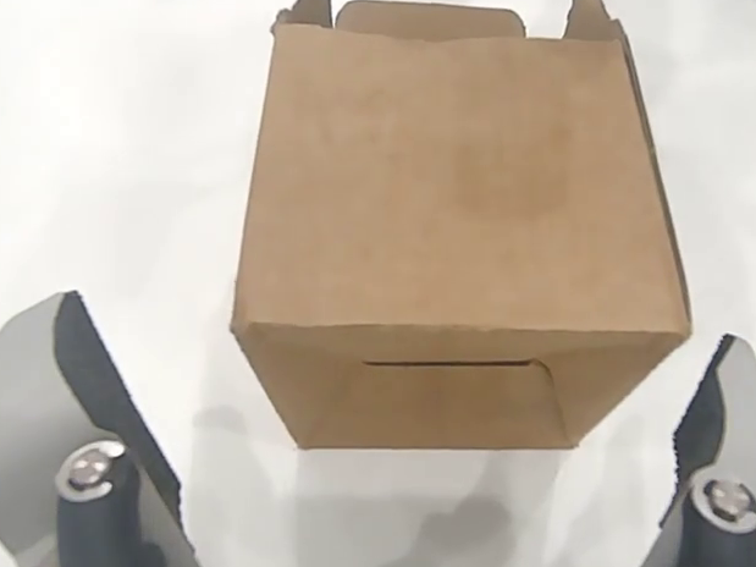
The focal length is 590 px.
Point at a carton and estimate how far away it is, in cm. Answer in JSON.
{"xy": [457, 230], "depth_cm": 10.4}
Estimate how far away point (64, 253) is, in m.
0.197
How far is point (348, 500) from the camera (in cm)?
16.1
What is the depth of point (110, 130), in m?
0.224
